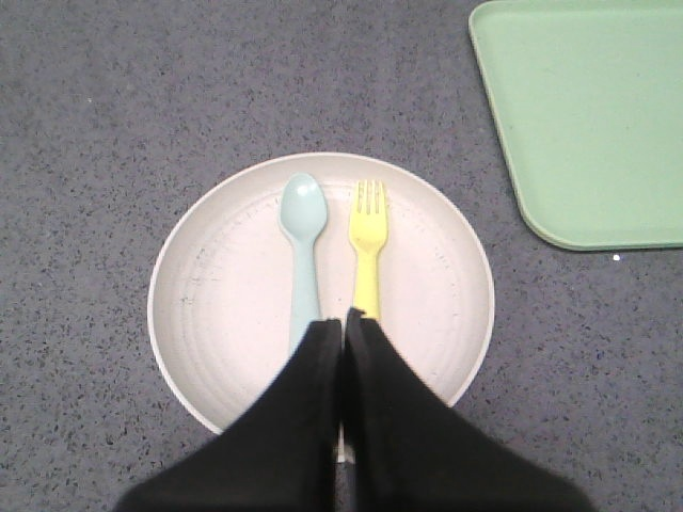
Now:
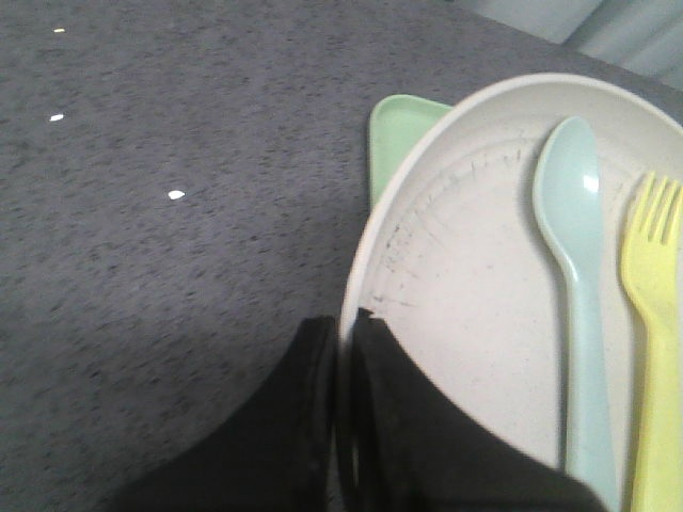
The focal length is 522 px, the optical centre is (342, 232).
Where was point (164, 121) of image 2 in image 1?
[327, 59]
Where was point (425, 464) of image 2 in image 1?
on the gripper
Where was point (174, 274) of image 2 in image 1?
[354, 140]
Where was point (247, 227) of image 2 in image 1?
[395, 107]
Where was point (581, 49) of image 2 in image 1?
out of view
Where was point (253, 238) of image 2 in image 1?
[401, 113]
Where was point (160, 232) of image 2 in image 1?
[340, 119]
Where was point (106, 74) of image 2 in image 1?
[286, 42]
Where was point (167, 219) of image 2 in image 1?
[342, 112]
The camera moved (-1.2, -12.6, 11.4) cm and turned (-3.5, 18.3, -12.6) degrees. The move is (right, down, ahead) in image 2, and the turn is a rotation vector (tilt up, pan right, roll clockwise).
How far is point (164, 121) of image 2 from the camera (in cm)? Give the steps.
In image 1: (327, 59)
Lens distortion: small
Corrected for the turn = (327, 59) rotated by (3.5, -18.3, 12.6) degrees = (198, -5)
Disparity in y = -5 - 121 = -126 px
Pixels from centre = -5 - 232 = -237 px
Depth = (focal length * move down - pixels from centre * move ahead) / disparity = (522 * (-12.6) - (-237) * 11.4) / (-126) = (-6577.2 - (-2701.8)) / (-126) = -3875.4 / (-126) = 30.8 cm
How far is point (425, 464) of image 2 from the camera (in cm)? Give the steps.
In image 1: it moves with the camera, so can't triangulate
Depth by eye ~ 6.4 cm
